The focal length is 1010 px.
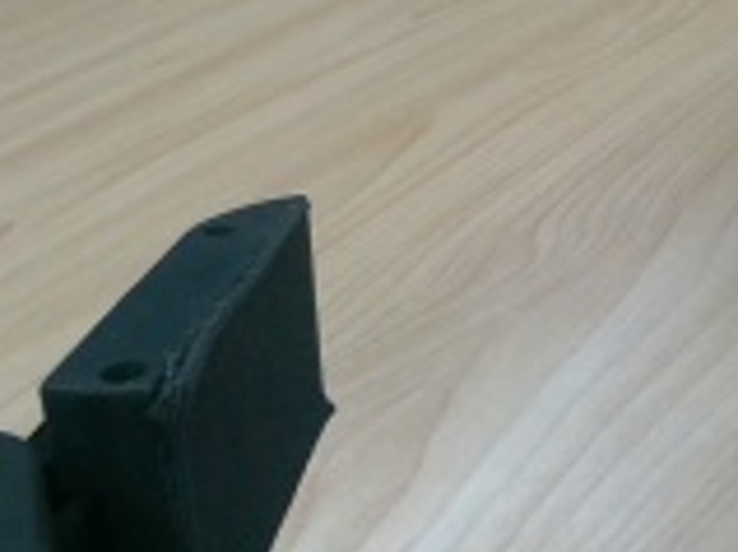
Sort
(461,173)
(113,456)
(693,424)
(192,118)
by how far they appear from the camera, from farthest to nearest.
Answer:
(192,118) → (461,173) → (693,424) → (113,456)

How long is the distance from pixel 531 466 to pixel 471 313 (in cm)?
5.7

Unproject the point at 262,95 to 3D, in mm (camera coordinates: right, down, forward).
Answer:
(-39, -69, 397)

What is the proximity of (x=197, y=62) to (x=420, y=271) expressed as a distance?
0.162m

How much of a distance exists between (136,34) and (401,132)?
14.4 cm

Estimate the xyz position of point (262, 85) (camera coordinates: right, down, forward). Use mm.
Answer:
(-39, -74, 402)

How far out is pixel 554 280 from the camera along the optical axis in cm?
29.9

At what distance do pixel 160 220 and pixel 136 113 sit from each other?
6.7cm

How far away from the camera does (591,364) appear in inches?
10.78

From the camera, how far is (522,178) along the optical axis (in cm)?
33.4

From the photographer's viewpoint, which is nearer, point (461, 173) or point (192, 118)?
point (461, 173)

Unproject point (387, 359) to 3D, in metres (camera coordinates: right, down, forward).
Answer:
(0.006, 0.024, 0.290)

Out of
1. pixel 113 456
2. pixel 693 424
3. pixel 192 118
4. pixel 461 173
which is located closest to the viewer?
pixel 113 456

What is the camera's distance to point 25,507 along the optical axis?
0.068 metres

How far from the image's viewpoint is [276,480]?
94 millimetres

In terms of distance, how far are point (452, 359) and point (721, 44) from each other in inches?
7.09

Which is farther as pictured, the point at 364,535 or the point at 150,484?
the point at 364,535

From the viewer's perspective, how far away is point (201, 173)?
369mm

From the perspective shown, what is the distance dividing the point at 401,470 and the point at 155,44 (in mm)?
247

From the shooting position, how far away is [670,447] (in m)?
0.249

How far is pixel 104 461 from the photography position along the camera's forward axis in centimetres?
7.6

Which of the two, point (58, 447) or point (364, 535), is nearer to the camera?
point (58, 447)

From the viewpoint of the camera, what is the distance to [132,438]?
7.5 cm
